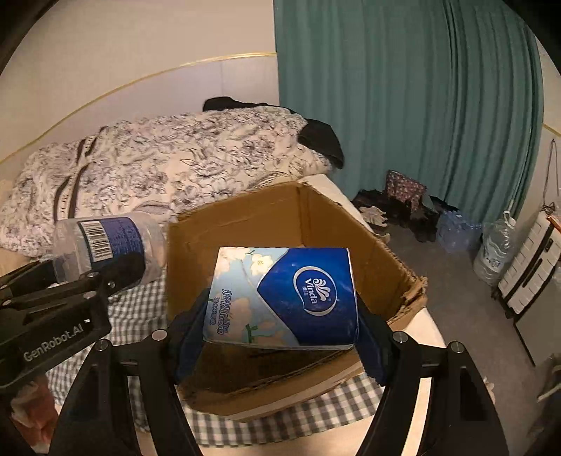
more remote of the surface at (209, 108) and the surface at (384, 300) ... the surface at (209, 108)
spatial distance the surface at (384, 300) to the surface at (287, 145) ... 643 mm
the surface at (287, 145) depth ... 720 mm
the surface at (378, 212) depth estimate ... 1500 mm
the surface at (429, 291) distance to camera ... 989 mm
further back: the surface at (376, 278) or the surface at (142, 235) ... the surface at (376, 278)
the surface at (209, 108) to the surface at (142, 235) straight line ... 1109 mm
